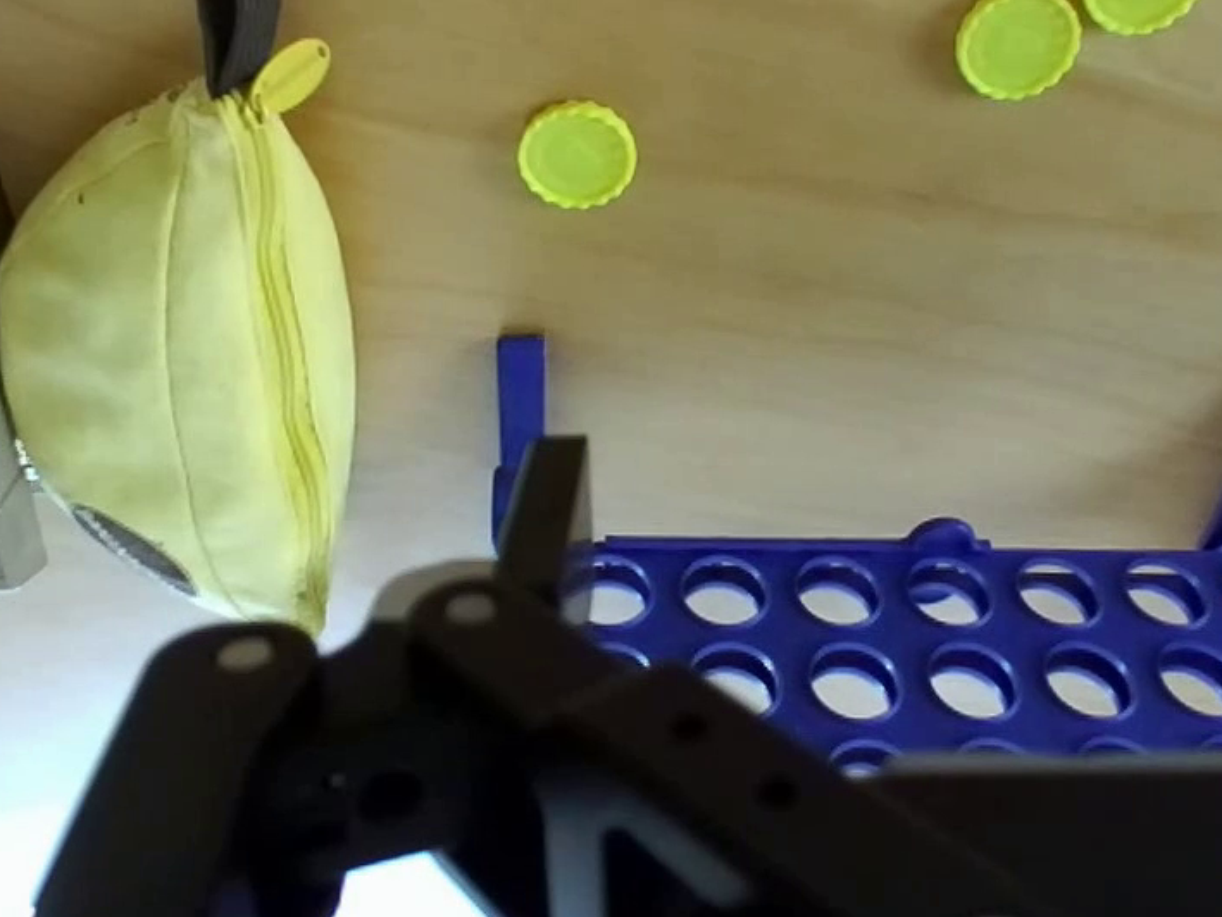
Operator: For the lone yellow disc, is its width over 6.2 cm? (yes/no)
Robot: no
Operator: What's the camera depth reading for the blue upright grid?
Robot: 36.9 cm
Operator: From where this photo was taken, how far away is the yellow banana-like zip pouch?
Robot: 33.4 cm
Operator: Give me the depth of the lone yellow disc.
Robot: 34.9 cm
